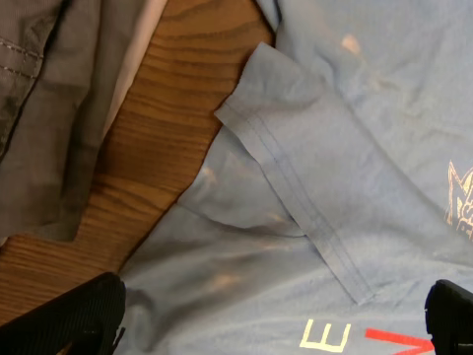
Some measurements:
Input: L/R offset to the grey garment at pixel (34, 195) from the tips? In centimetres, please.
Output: Roughly 9.9 cm to the left for the grey garment at pixel (34, 195).
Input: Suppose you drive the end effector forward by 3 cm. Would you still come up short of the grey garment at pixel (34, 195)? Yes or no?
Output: Yes.
